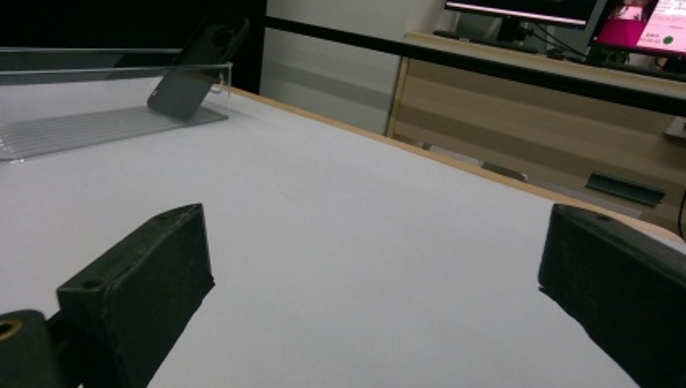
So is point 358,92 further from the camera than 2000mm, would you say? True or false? False
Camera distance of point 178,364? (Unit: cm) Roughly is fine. Roughly 16cm from the viewpoint.
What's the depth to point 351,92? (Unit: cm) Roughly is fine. 161cm.
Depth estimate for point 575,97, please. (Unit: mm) The camera is 1214mm from point 575,97.
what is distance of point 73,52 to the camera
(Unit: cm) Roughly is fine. Point 73,52 sits about 39cm away.
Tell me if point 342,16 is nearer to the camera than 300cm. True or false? True
